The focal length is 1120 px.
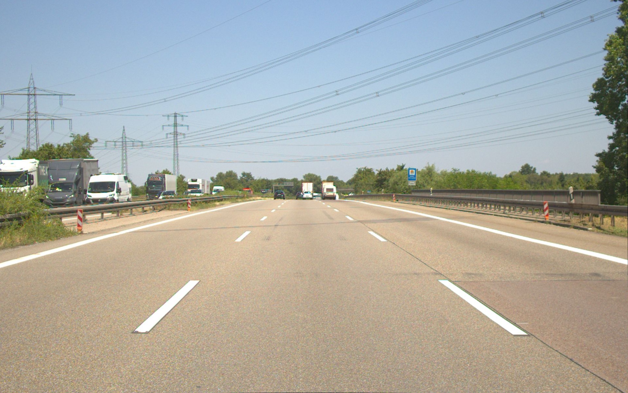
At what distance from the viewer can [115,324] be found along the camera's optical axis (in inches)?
478

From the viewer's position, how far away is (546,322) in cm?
1237

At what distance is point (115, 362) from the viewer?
9.59 metres

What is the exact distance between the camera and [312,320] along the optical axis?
1255 centimetres

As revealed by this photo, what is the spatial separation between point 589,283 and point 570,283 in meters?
0.30

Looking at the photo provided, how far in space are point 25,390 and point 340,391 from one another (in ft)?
7.61

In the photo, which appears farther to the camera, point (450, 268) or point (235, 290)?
point (450, 268)

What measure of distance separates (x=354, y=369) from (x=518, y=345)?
2.22 meters

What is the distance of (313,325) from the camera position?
1213cm

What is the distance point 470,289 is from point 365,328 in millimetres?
4500

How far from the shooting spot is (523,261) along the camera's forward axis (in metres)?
21.6

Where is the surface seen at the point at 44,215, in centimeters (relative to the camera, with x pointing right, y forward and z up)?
(-750, 3143, -64)

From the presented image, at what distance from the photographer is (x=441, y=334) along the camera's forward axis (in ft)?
37.6

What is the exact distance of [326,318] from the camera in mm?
12976

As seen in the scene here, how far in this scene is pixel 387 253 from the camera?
24365 millimetres

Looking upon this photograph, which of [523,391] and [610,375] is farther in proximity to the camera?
[610,375]

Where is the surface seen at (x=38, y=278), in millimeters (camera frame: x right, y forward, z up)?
(-4366, 17880, -1364)

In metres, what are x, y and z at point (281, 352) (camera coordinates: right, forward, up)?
(-0.28, 10.15, -1.44)

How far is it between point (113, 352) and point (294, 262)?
11.7 metres

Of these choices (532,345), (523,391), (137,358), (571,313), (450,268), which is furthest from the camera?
(450,268)

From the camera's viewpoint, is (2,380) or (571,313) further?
(571,313)

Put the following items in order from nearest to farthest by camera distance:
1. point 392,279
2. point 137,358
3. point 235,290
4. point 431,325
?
point 137,358 < point 431,325 < point 235,290 < point 392,279

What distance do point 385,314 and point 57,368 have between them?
4866 millimetres
